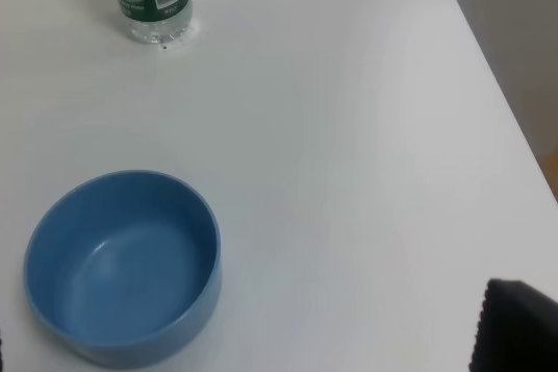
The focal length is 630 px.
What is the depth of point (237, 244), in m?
0.417
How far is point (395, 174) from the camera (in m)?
0.441
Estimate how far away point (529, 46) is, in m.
0.979
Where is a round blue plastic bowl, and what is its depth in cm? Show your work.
Position in the image: (123, 267)
Opposite edges: (61, 199), (196, 334)
Apparent span = sqrt((196 - 61)^2 + (334 - 199)^2) = 191 px
Real span: about 11.5 cm
Depth = focal length * real span / apparent span = 630 * 11.5 / 191 = 37.9 cm
